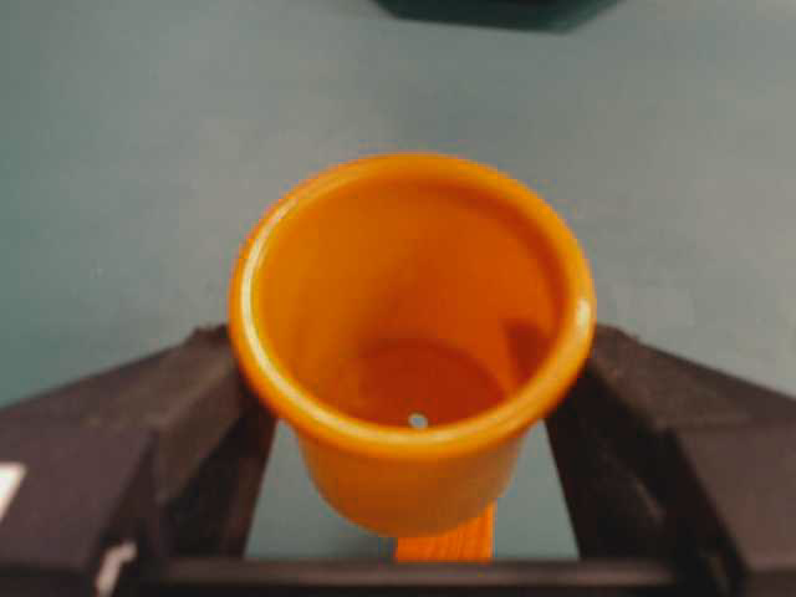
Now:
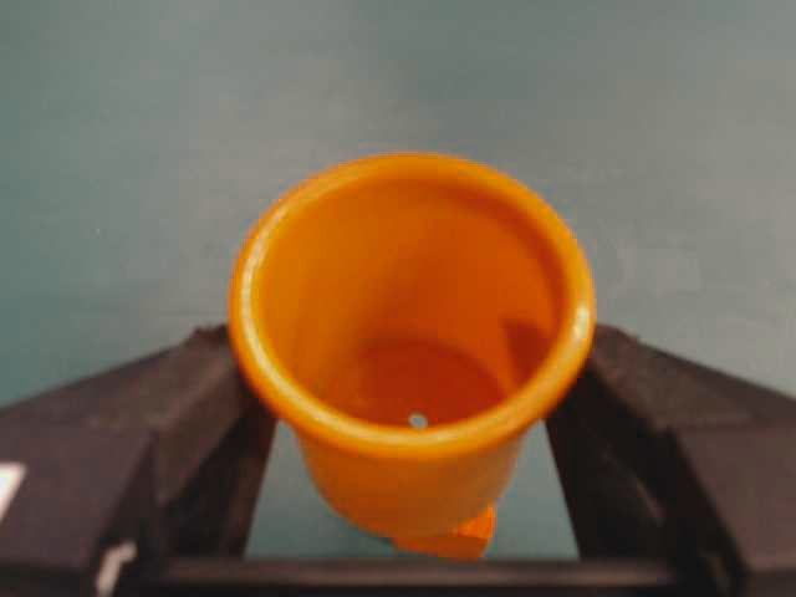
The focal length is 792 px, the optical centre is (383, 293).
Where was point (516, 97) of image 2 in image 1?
[511, 138]
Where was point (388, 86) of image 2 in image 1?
[386, 128]
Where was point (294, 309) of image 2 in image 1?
moved
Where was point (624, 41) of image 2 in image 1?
[617, 82]
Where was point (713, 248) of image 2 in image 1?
[705, 286]
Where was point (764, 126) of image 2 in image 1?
[754, 165]
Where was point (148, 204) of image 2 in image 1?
[152, 246]
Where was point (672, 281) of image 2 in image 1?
[665, 319]
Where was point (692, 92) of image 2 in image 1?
[683, 132]
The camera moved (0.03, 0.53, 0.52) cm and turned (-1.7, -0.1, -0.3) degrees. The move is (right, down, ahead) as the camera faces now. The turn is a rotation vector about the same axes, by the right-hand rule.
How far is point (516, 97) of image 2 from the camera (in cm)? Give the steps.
Same point in image 1: (511, 138)
Lens distortion: small
Without the rotation = (511, 138) rotated by (1.7, 0.1, 0.3) degrees = (514, 114)
Disparity in y = 114 - 97 = 17 px
Pixels from centre = 114 - 293 = -179 px
Depth = (focal length * move down - pixels from centre * move ahead) / disparity = (792 * 0.53 - (-179) * 0.52) / 17 = (419.76 - (-93.08)) / 17 = 512.84 / 17 = 30.2 cm
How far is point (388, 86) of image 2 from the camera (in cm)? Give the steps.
Same point in image 1: (386, 128)
Lens distortion: small
Without the rotation = (386, 128) rotated by (1.7, 0.1, 0.3) degrees = (388, 103)
Disparity in y = 103 - 86 = 17 px
Pixels from centre = 103 - 293 = -190 px
Depth = (focal length * move down - pixels from centre * move ahead) / disparity = (792 * 0.53 - (-190) * 0.52) / 17 = (419.76 - (-98.8)) / 17 = 518.56 / 17 = 30.5 cm
